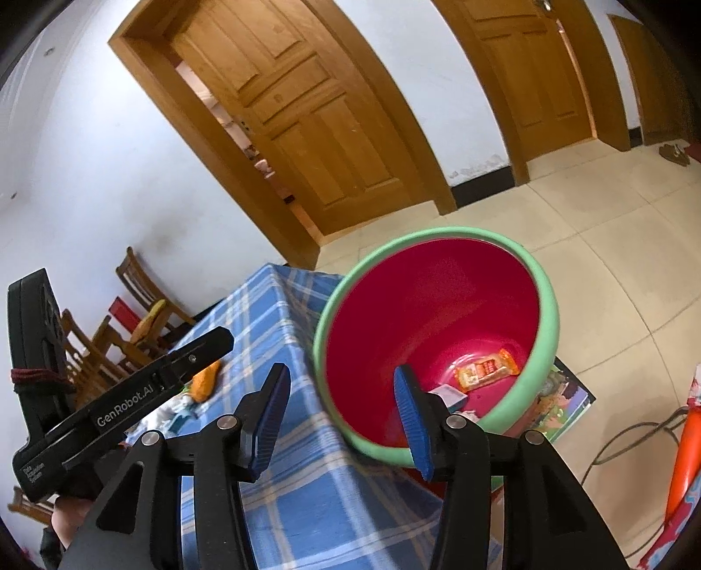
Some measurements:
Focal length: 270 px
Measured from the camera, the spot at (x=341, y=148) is one hundred thirty-four centimetres away.
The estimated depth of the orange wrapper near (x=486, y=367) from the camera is thirty-eight centimetres.
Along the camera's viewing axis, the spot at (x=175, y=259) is one hundred sixty centimetres out.
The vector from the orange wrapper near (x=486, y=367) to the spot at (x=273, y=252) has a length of one hundred thirty-eight centimetres.
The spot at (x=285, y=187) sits one hundred sixty-two centimetres from the camera.
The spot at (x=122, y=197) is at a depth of one hundred twenty-five centimetres.
